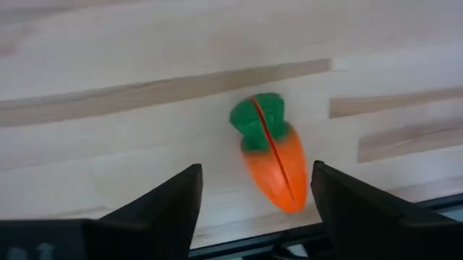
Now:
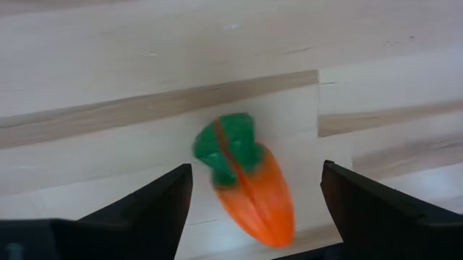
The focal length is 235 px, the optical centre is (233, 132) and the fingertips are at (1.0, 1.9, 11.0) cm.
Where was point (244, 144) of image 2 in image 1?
[276, 117]
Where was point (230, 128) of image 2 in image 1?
[265, 103]
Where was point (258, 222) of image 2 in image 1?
[279, 187]
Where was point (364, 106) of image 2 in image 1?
[369, 92]
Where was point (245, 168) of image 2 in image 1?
[274, 138]
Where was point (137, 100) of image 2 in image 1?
[180, 80]
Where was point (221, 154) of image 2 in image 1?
[258, 124]
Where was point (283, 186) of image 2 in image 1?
[302, 158]
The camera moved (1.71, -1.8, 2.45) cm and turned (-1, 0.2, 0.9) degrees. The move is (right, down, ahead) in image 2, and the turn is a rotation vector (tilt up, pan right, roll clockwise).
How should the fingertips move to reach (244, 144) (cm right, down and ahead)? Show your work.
In image 1: (276, 117)
Lens distortion: small
With the camera's turn undone = (276, 117) rotated by (1, -0.2, -0.9) degrees = (275, 112)
Parallax in y = 112 − 144 = -32 px
Pixels from centre = 112 − 132 = -20 px
Depth = (focal length × move down − pixels from centre × move ahead) ÷ parallax = (235 × (-1.8) − (-20) × 2.45) ÷ (-32) = (-423 − (-49)) ÷ (-32) = -374 ÷ (-32) = 11.7 cm
Right of the camera = (x − centre x) × depth ÷ focal length = (244 − 233) × 11.7 ÷ 235 = 0.5 cm
Down from the camera = (y − centre y) × depth ÷ focal length = (144 − 132) × 11.7 ÷ 235 = 0.6 cm
Offset = (right, down, depth) − fingertips = (0.5, 0.6, 11.7) − (1.0, 1.9, 11.0) = (-0.5, -1.3, 0.7) cm
Between the fingers? maybe
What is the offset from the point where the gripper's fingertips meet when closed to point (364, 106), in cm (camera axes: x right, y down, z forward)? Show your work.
In image 1: (369, 92)
Lens distortion: small
With the camera's turn undone = (369, 92) rotated by (1, -0.2, -0.9) degrees = (368, 86)
Parallax in y = 86 − 106 = -20 px
Pixels from centre = 86 − 132 = -46 px
Depth = (focal length × move down − pixels from centre × move ahead) ÷ parallax = (235 × (-1.8) − (-46) × 2.45) ÷ (-20) = (-423 − (-112.7)) ÷ (-20) = -310.3 ÷ (-20) = 15.5 cm
Right of the camera = (x − centre x) × depth ÷ focal length = (364 − 233) × 15.5 ÷ 235 = 8.6 cm
Down from the camera = (y − centre y) × depth ÷ focal length = (106 − 132) × 15.5 ÷ 235 = -1.7 cm
Offset = (right, down, depth) − fingertips = (8.6, -1.7, 15.5) − (1.0, 1.9, 11.0) = (7.6, -3.6, 4.5) cm
Between the fingers? no
